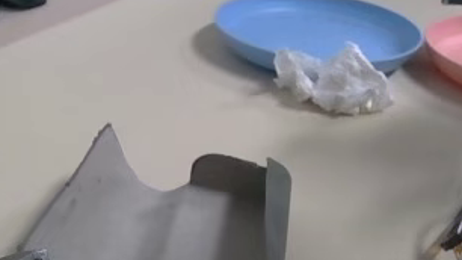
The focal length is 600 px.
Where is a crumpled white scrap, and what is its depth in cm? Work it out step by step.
Pixel: (332, 79)
Edges: (279, 87), (384, 76)
Size in pixels = sqrt((384 - 279)^2 + (87 - 76)^2) = 106 px
Real size: about 8.1 cm
Distance = focal length * real size / size in pixels = 600 * 8.1 / 106 = 45.8 cm
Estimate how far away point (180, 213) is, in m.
0.34
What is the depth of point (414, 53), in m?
0.52
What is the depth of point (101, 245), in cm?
30.6
